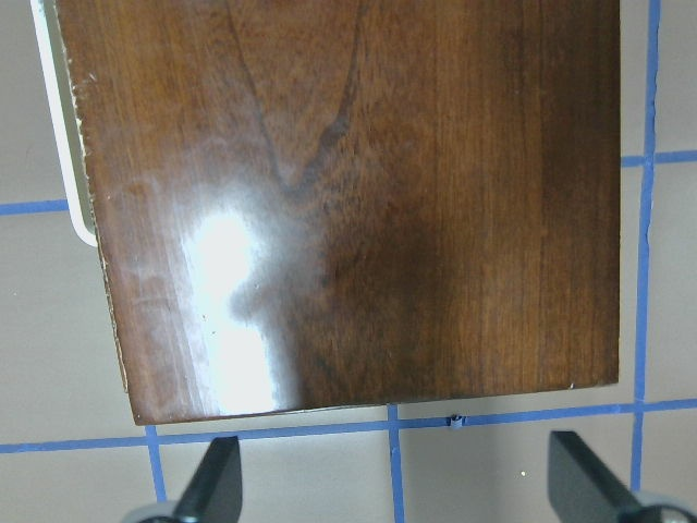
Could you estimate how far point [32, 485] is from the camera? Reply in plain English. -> In this image, the depth of point [32, 485] is roughly 51.5 centimeters.
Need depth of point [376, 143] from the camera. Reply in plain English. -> Measured from the camera, point [376, 143] is 24.1 centimeters away.
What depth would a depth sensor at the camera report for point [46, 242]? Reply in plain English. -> Measured from the camera, point [46, 242] is 46.7 centimeters away.
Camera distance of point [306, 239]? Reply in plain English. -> The z-distance from the camera to point [306, 239] is 25.0 centimeters.
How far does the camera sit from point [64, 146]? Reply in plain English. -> The picture puts point [64, 146] at a depth of 29.7 centimeters.
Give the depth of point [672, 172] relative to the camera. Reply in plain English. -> In this image, the depth of point [672, 172] is roughly 45.3 centimeters.
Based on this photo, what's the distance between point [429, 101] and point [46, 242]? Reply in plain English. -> Straight-line distance, point [429, 101] to point [46, 242]: 39.8 centimeters.
